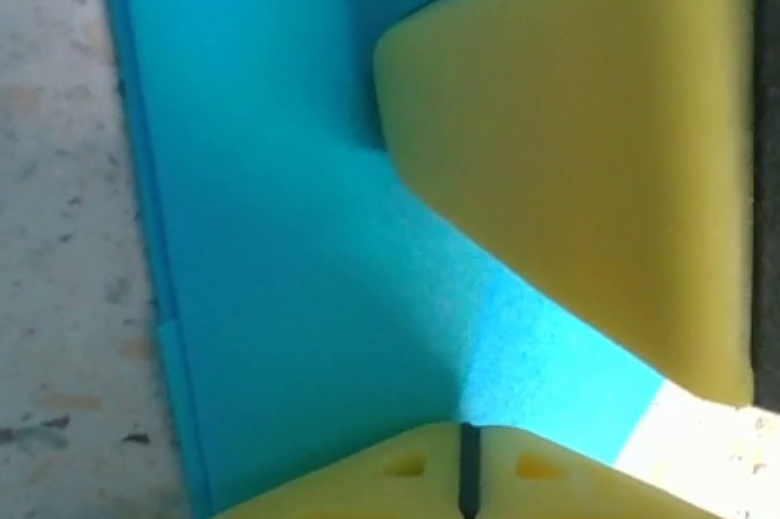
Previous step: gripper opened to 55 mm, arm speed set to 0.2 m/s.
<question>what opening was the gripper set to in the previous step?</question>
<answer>It was opened to 55 mm.</answer>
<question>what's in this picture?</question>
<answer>A close-up of a flat blue item on a pale speckled surface, with yellow parts at the right and bottom edges.</answer>
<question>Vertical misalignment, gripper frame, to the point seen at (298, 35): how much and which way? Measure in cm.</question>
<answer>A correction of 5.2 cm up.</answer>
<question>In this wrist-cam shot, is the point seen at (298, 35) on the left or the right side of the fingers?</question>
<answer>Hmm, left.</answer>
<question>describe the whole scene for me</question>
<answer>The camera looks down on a flat blue object lying on a whitish speckled surface. A large yellow piece with rounded corners comes in from the right, and yellow pieces with a dark gap between them sit at the bottom. Bright light falls on the lower right while the rest is in shade.</answer>
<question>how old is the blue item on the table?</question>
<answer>Can't tell its age from a photo.</answer>
